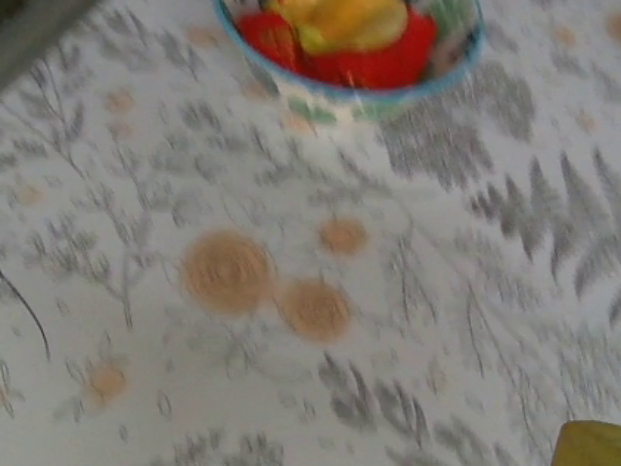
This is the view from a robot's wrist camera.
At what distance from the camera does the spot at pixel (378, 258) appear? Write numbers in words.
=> twenty-six centimetres
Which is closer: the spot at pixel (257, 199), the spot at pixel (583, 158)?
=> the spot at pixel (257, 199)
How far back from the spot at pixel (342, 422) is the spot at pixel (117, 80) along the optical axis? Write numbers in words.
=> seven centimetres
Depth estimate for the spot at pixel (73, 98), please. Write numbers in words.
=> twenty-eight centimetres
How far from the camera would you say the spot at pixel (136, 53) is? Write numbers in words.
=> thirty centimetres
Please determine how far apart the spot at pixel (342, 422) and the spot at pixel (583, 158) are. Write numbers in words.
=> nineteen centimetres
